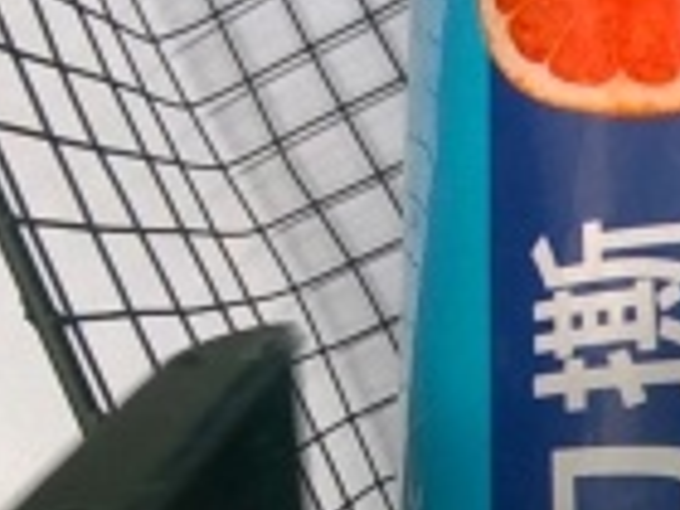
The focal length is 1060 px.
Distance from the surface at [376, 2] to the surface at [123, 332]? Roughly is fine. 8 centimetres.
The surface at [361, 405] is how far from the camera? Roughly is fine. 20 centimetres.
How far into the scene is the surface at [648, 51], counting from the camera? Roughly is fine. 8 centimetres.
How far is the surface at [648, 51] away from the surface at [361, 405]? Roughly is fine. 13 centimetres.
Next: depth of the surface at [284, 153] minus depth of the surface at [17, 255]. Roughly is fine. 7 centimetres.
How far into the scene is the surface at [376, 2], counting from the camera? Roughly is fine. 20 centimetres.
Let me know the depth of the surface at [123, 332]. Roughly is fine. 22 centimetres.
